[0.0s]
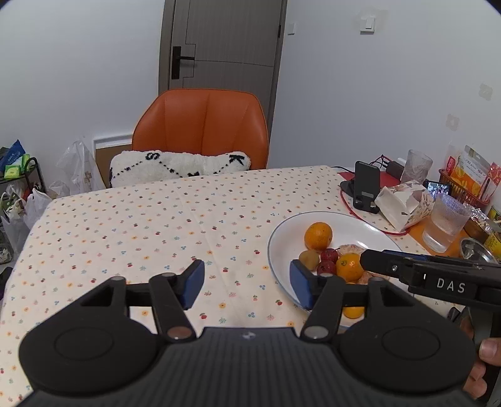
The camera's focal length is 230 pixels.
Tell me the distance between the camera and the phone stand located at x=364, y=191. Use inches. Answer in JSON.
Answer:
{"answer_in": 18.0}
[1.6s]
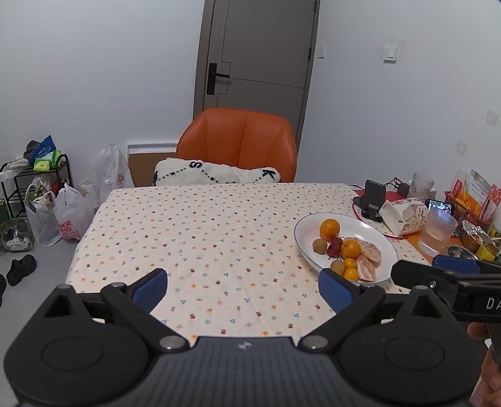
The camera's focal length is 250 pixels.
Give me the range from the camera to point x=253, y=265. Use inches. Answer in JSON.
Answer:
{"answer_in": 15.5}
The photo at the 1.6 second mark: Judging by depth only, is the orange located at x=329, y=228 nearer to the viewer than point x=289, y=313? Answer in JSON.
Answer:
{"answer": false}
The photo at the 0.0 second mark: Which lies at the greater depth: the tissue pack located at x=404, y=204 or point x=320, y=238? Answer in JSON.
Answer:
{"answer": "tissue pack located at x=404, y=204"}
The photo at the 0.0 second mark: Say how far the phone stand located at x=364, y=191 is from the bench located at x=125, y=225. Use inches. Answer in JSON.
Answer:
{"answer_in": 18.5}
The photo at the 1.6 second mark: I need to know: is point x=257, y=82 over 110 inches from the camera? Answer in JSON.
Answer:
{"answer": false}
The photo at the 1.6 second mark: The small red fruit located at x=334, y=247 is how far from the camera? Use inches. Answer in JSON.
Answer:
{"answer_in": 16.5}
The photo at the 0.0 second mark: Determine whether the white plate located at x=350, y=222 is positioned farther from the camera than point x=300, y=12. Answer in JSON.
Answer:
{"answer": false}
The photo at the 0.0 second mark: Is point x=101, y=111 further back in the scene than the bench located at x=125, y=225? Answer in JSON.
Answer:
{"answer": true}
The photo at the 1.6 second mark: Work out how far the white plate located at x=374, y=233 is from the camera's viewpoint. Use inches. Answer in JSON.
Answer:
{"answer_in": 18.0}
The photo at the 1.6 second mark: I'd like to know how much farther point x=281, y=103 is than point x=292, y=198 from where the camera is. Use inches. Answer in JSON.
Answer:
{"answer_in": 46.5}
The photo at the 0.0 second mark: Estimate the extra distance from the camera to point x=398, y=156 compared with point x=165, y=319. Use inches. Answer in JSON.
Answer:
{"answer_in": 30.9}
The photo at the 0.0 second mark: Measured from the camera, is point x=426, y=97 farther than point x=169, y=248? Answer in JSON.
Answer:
{"answer": true}
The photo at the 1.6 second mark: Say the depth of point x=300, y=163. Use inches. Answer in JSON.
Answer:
{"answer_in": 79.7}
